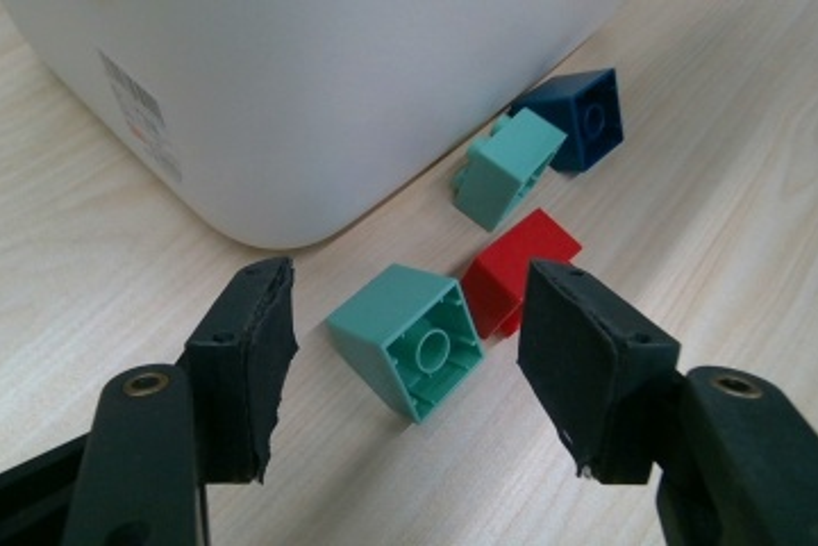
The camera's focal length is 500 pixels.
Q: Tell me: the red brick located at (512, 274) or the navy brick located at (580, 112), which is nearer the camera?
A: Pretty sure it's the red brick.
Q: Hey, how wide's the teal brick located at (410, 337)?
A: 1.6 inches or so.
